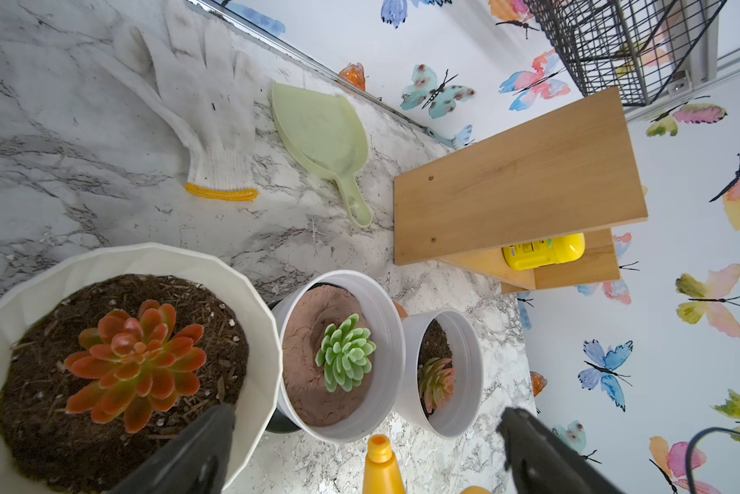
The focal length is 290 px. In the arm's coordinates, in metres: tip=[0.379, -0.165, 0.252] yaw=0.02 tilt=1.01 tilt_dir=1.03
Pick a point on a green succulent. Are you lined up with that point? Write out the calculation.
Green succulent: at (345, 353)
Spot straight below the gripper: (227, 390)
Gap right in the picture ≈ 0.082 m
Gap up in the picture ≈ 0.024 m
Picture right, in the arm's axes = (cos(yaw), sin(yaw)) = (cos(0.02), sin(0.02)) = (1.000, 0.020)
Picture up, in the arm's axes = (-sin(yaw), cos(yaw)) = (-0.020, 1.000)
Move = gap right × picture right + gap up × picture up = 0.082 × (1.000, 0.020) + 0.024 × (-0.020, 1.000) = (0.082, 0.026) m
Goal = tip + move = (0.379, -0.165) + (0.082, 0.026) = (0.461, -0.139) m
Length of the move = √(0.082² + 0.026²) = 0.086 m
Lined up (within 0.02 m)? 0.086 ≥ 0.02, so no
